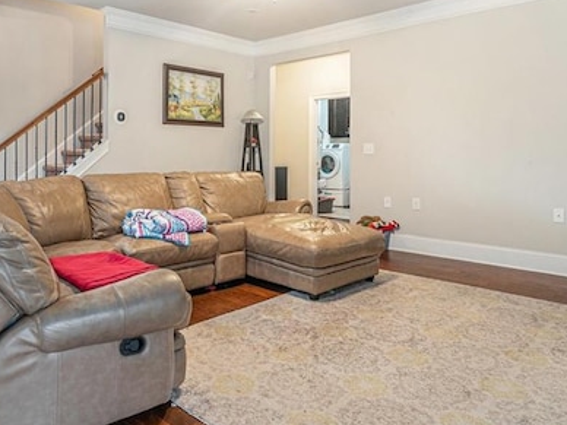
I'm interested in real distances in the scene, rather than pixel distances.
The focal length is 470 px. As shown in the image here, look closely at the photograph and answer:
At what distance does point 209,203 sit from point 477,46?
3.14 meters

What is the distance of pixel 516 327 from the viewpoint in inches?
129

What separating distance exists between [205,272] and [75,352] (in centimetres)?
201

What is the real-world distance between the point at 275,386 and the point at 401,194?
3.70 meters

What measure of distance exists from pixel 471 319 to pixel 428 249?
209cm

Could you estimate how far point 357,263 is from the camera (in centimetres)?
398

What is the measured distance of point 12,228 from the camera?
1631 millimetres

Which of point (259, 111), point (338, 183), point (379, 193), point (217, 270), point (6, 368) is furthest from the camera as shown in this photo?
point (338, 183)

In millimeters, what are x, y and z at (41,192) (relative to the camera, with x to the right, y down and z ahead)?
(-1773, -147, 3213)

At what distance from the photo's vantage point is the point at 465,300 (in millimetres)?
3821

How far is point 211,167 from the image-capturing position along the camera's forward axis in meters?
6.42

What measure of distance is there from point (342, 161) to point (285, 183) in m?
1.71

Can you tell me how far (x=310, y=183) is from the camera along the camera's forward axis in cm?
774

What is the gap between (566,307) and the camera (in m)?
3.75

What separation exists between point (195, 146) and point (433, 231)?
311cm

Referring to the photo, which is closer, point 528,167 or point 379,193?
point 528,167

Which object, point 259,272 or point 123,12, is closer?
point 259,272

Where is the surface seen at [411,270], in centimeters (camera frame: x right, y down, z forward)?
(118, 54, 469)

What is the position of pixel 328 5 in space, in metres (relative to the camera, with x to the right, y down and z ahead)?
(0.47, -2.23, 4.95)

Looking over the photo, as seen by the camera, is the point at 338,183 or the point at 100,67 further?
the point at 338,183

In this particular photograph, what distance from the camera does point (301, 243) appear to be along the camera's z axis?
144 inches

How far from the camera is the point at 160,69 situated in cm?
555

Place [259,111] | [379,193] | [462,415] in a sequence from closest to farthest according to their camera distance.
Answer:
1. [462,415]
2. [379,193]
3. [259,111]
